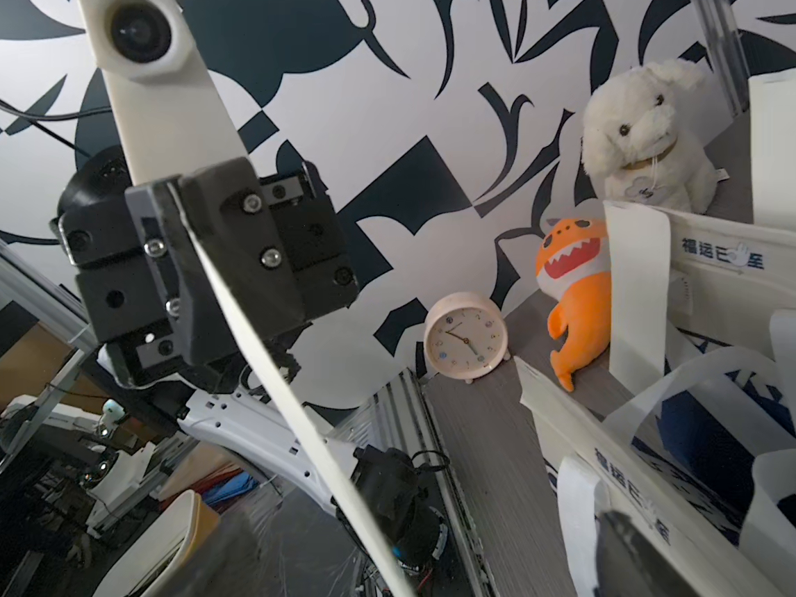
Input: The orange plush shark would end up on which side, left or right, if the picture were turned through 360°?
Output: right
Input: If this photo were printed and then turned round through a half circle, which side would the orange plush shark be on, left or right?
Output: left
